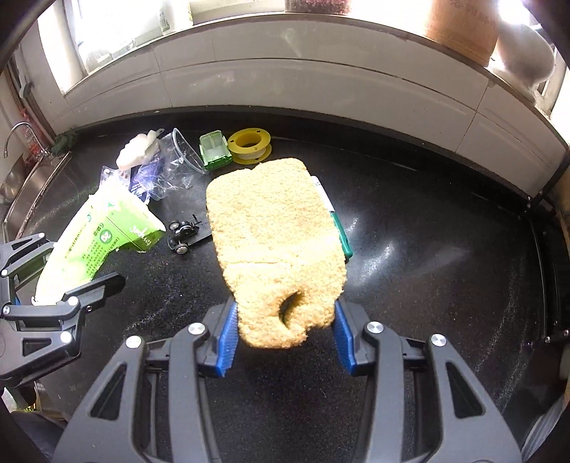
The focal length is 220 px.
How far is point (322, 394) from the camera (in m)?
0.138
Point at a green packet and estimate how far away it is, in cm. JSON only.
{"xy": [113, 220], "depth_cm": 11.5}
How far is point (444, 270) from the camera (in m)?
0.184
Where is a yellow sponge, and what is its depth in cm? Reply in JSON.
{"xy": [274, 232], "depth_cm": 11.0}
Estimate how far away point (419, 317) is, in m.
0.164
